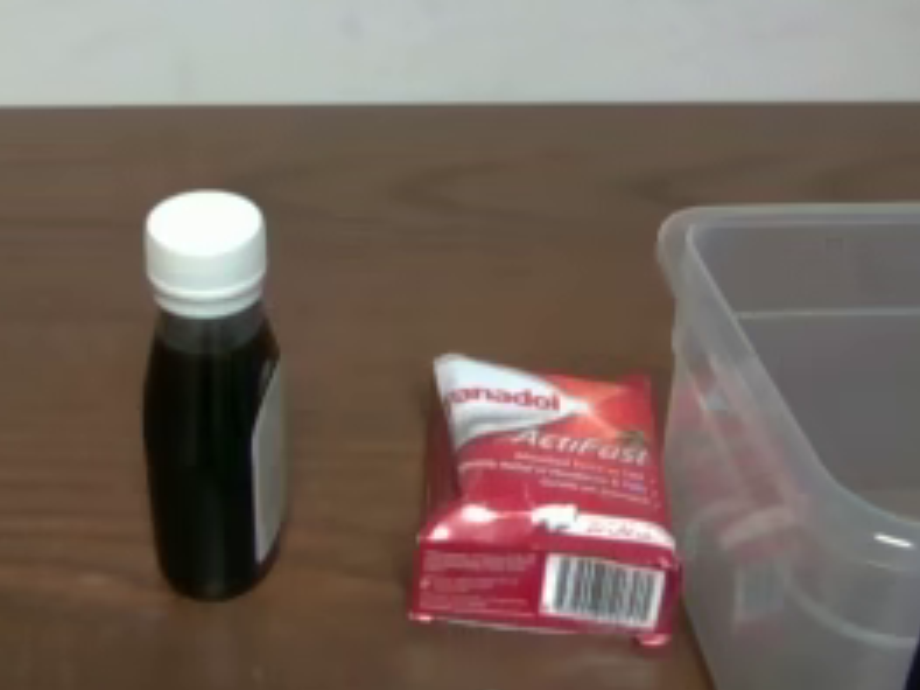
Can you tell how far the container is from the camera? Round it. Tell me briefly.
Close to 12 in.
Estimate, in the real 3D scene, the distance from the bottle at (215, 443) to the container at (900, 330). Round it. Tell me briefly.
Estimated: 8 in.
